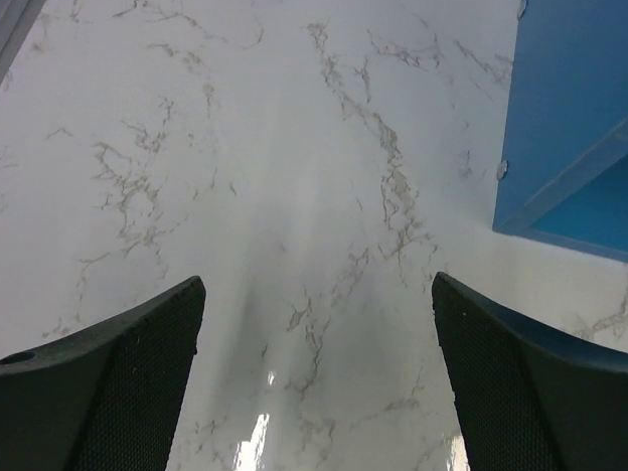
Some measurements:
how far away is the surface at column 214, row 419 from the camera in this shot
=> 18.7 cm
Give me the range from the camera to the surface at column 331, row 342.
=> 19.9 cm
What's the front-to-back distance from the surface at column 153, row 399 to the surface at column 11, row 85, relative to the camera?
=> 15.0 cm
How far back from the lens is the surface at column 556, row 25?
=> 19.8 cm
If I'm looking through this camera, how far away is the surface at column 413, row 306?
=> 20.4 cm
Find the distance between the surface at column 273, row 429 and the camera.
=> 18.5 cm
